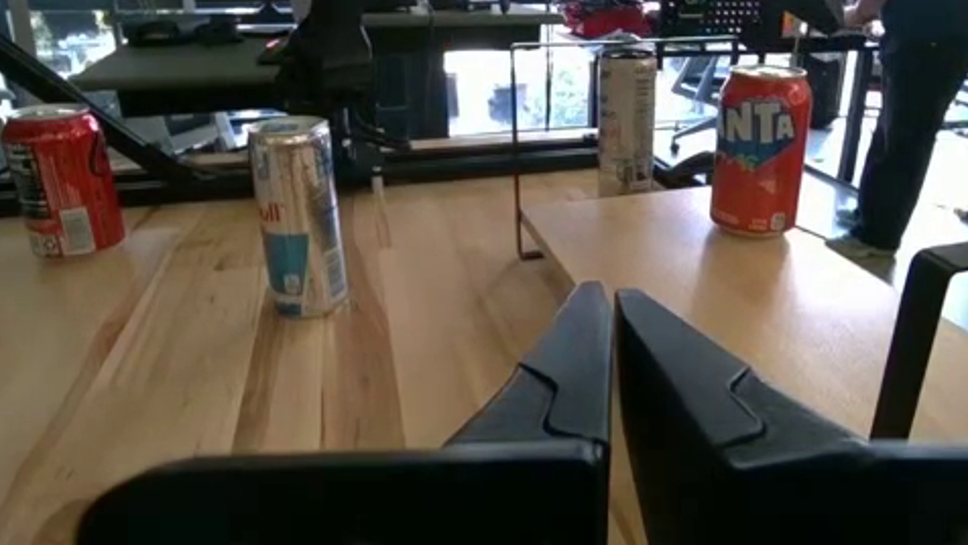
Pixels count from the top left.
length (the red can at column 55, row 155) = 12.1 cm
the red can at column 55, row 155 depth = 51.1 cm
